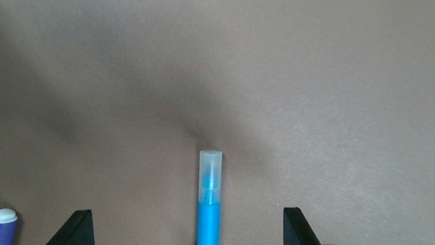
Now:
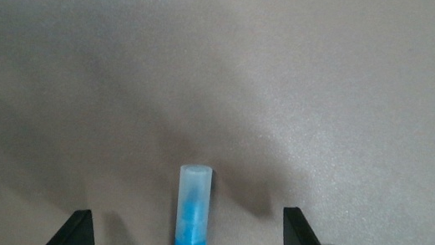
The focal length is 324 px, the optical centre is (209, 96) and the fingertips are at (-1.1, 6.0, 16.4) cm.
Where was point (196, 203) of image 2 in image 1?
[212, 176]
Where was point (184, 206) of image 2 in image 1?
[203, 178]
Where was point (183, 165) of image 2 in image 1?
[200, 149]
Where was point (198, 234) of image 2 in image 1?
[214, 197]
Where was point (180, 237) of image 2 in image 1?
[201, 200]
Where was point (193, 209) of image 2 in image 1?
[210, 180]
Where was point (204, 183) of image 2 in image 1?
[217, 161]
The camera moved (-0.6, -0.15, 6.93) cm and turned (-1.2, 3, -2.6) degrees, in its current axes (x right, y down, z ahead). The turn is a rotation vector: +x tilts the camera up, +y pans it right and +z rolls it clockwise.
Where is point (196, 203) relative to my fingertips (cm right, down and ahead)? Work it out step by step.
Same point in image 1: (212, 176)
Lens distortion: small
Corrected for the turn = (212, 176) rotated by (1.2, -3, 2.6) degrees = (192, 169)
Shift in y = 169 - 203 = -34 px
Pixels from centre = 169 - 96 = 73 px
Depth = (focal length * move down - pixels from centre * move ahead) / shift = (324 * (-0.15) - 73 * 6.93) / (-34) = (-48.6 - 505.89) / (-34) = -554.49 / (-34) = 16.3 cm
Right of the camera = (x - centre x) * depth / focal length = (196 - 209) * 16.3 / 324 = -0.7 cm
Down from the camera = (y - centre y) * depth / focal length = (203 - 96) * 16.3 / 324 = 5.4 cm
Offset = (right, down, depth) - fingertips = (-0.7, 5.4, 16.3) - (-1.1, 6.0, 16.4) = (0.4, -0.6, -0.1) cm
Between the fingers? yes
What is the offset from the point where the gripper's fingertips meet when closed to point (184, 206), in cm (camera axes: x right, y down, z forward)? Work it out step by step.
Same point in image 1: (203, 178)
Lens distortion: small
Corrected for the turn = (203, 178) rotated by (1.2, -3, 2.6) degrees = (183, 170)
Shift in y = 170 - 206 = -36 px
Pixels from centre = 170 - 96 = 74 px
Depth = (focal length * move down - pixels from centre * move ahead) / shift = (324 * (-0.15) - 74 * 6.93) / (-36) = (-48.6 - 512.82) / (-36) = -561.42 / (-36) = 15.6 cm
Right of the camera = (x - centre x) * depth / focal length = (184 - 209) * 15.6 / 324 = -1.2 cm
Down from the camera = (y - centre y) * depth / focal length = (206 - 96) * 15.6 / 324 = 5.3 cm
Offset = (right, down, depth) - fingertips = (-1.2, 5.3, 15.6) - (-1.1, 6.0, 16.4) = (-0.1, -0.7, -0.8) cm
Between the fingers? yes
